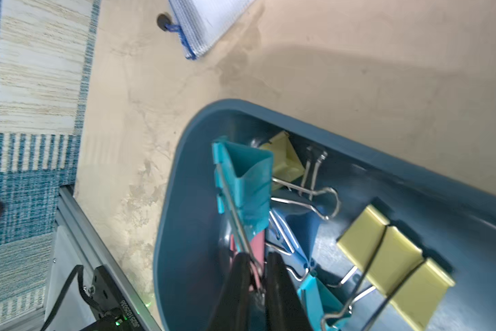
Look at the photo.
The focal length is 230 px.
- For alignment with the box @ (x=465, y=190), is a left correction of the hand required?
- no
